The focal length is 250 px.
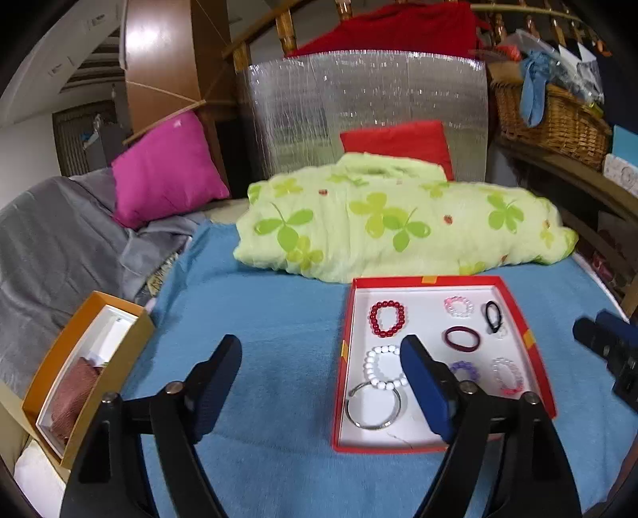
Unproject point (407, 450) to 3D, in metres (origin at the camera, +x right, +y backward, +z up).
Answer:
(0.085, -0.179, -0.171)

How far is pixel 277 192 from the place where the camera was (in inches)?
19.78

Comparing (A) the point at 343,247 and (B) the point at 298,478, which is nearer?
(B) the point at 298,478

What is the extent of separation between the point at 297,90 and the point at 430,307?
2.950 ft

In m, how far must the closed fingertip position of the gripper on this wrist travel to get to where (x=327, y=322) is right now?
0.24

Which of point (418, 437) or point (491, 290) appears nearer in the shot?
point (418, 437)

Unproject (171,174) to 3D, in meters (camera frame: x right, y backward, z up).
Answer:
(-0.437, -0.586, 0.294)

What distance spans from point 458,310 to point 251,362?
318 mm

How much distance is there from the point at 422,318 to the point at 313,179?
0.37 meters

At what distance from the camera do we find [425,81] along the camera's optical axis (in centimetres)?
65.3

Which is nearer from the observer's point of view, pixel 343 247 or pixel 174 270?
pixel 343 247

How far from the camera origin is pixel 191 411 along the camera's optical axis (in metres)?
0.06

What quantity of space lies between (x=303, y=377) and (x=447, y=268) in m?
0.31

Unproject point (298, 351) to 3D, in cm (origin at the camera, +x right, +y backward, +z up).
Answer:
(-2.9, -33.0, -10.9)

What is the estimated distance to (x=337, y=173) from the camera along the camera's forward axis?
597mm

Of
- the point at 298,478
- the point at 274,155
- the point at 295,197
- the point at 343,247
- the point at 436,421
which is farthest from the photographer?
the point at 274,155

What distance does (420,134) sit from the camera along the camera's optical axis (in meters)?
0.75

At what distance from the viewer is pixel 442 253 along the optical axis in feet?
1.32

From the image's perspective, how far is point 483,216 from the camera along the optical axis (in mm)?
381

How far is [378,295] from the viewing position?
388 mm

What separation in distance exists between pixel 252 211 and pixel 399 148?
0.62 meters

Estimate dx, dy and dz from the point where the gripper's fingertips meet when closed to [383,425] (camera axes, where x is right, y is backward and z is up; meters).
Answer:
(0.070, -0.092, -0.131)

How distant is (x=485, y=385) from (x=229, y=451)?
315 mm

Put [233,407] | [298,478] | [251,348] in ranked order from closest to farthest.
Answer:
1. [298,478]
2. [233,407]
3. [251,348]

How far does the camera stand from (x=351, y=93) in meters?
0.74

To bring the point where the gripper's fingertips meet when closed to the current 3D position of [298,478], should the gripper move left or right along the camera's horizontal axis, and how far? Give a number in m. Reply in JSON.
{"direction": "left", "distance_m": 0.021}

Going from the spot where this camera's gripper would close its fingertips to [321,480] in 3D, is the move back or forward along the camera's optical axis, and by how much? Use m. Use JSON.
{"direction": "forward", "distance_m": 0.053}
